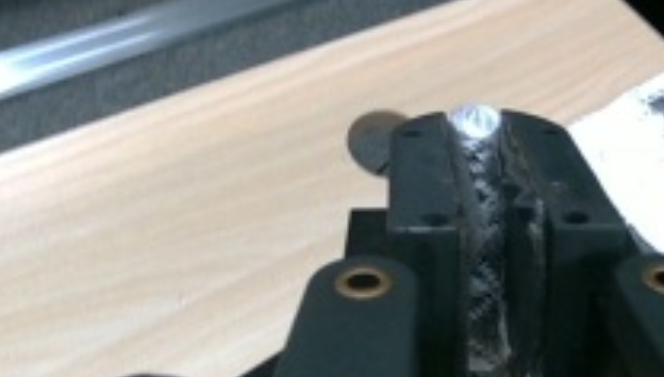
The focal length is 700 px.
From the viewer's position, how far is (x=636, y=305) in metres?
0.06

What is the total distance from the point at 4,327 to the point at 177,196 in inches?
3.74

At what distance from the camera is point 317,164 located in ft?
1.29

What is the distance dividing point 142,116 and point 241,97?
0.06 metres

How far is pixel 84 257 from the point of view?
0.35 metres

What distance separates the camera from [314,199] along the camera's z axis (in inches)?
15.02

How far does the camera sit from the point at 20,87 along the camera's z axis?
3.792ft

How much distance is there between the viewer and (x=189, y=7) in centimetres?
129.0

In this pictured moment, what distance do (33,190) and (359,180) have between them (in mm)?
164

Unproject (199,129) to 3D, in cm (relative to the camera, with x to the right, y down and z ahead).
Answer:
(-7.2, -3.4, 39.7)

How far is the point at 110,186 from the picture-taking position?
37.1 cm

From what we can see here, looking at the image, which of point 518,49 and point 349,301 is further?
point 518,49

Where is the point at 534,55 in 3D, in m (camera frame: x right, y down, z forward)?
(0.141, -0.092, 0.464)

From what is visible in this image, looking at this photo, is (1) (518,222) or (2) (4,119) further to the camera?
(2) (4,119)

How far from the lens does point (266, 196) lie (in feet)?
1.24

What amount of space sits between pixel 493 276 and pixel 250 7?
50.53 inches

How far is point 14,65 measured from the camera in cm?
117.6

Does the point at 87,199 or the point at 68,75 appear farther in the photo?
the point at 68,75

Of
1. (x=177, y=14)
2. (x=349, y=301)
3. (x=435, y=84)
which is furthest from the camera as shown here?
(x=177, y=14)

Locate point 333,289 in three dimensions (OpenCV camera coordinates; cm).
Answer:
(0.0, 1.0, 7.0)

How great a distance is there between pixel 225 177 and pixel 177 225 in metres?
0.04

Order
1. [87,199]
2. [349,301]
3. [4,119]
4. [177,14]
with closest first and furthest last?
[349,301] < [87,199] < [4,119] < [177,14]

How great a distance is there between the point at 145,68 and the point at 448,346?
1.22 m
